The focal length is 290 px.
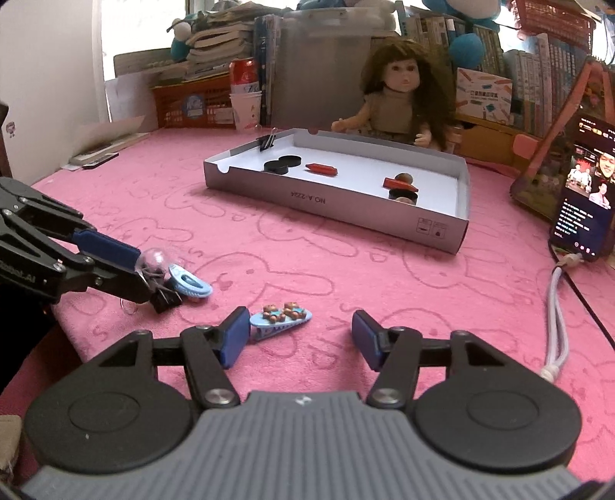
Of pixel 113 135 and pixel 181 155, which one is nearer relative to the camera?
pixel 181 155

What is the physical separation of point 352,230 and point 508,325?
0.531ft

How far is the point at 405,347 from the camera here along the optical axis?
8.2cm

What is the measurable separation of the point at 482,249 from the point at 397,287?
0.115 metres

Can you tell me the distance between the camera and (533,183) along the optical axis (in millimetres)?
297

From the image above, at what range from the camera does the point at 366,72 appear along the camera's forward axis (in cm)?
44.9

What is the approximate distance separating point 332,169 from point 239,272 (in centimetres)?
21.8

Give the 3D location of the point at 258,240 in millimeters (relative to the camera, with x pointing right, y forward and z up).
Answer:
(-41, 251, 4)

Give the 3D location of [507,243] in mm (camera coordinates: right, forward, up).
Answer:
(216, 250, 2)

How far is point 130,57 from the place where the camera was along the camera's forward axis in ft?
2.076

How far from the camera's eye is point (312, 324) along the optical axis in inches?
6.90

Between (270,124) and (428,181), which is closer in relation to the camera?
(428,181)

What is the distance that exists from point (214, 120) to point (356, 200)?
0.625 meters

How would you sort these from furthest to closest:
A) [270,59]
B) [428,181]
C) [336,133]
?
1. [270,59]
2. [336,133]
3. [428,181]

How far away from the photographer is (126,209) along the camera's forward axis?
1.012ft

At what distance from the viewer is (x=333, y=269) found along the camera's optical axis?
219 mm

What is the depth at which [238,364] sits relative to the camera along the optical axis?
149 millimetres

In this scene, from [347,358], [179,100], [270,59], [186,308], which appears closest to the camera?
[347,358]

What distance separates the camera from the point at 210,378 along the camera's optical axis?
63 millimetres

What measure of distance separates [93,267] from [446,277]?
0.247 metres

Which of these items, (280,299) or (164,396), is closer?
(164,396)

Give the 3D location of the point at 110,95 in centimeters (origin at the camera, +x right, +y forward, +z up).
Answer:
(-59.1, 63.1, 45.6)

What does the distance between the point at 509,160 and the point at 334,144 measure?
1.156ft
